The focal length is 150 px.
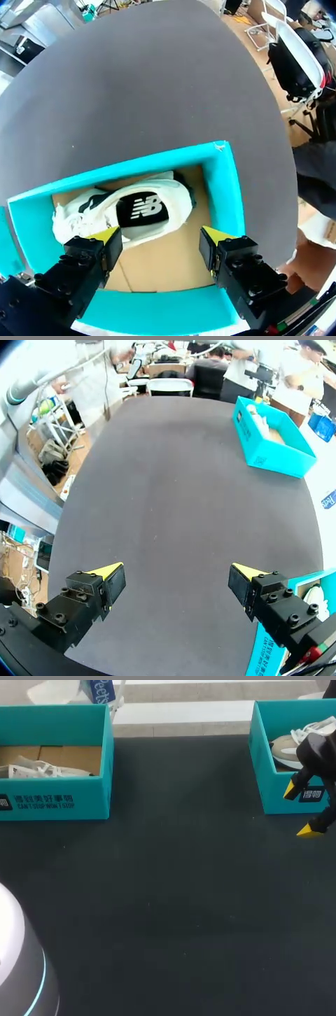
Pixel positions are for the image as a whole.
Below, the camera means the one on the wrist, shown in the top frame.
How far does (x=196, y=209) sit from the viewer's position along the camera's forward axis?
10.40 inches

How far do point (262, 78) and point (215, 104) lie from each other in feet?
0.574

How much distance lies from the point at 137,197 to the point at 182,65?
0.296 m

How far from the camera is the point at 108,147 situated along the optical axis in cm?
28.0

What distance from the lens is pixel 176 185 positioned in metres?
0.190

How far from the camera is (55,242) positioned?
9.61 inches

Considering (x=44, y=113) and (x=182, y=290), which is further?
(x=44, y=113)

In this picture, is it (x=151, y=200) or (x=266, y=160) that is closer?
(x=151, y=200)

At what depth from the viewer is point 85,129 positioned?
0.284 m

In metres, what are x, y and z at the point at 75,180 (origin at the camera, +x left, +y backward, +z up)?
(0.100, -0.138, -0.014)

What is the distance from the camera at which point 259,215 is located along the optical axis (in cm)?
26.1

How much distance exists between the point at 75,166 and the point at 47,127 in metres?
0.164

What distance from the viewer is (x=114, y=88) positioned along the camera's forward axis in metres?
0.283

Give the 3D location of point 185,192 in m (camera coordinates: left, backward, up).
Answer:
(-0.022, -0.182, -0.031)

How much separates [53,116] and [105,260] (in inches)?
15.72

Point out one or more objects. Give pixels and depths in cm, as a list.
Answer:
- shoe (136,205): 22.6 cm

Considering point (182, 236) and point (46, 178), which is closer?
point (182, 236)

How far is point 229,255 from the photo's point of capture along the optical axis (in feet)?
0.204
